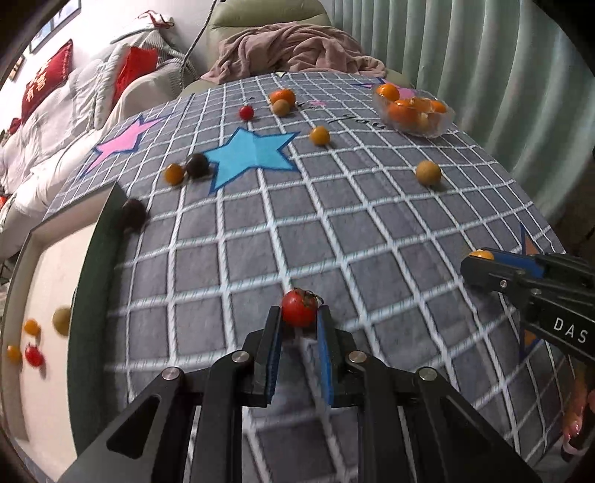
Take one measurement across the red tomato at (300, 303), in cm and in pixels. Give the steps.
True size ≈ 2.0 cm
Endpoints: (291, 325), (307, 290)
Apparent size = √((307 - 291)² + (325 - 290)²) = 38 px
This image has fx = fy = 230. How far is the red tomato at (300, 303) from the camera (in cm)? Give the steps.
Depth = focal length · true size / apparent size = 230 · 2.0 / 38 = 12.1 cm
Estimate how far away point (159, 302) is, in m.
0.132
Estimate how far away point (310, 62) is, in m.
0.657
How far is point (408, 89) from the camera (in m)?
0.268
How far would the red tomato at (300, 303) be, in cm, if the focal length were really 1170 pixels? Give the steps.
Depth = focal length · true size / apparent size = 1170 · 2.0 / 38 = 61.6 cm
